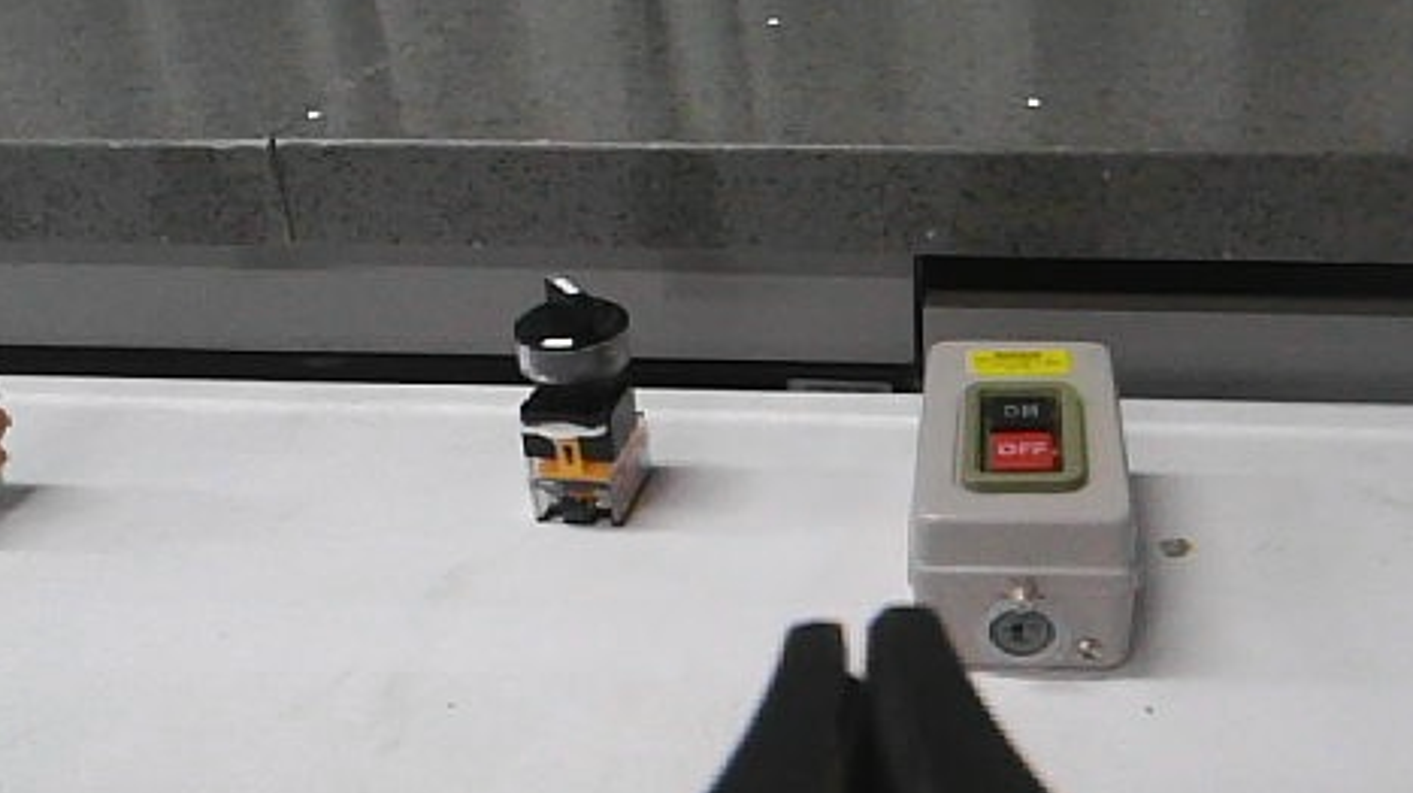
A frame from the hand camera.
**Could you tell me whether the grey boxy switch housing would fit into a gap 3 centimetres wide?**
no

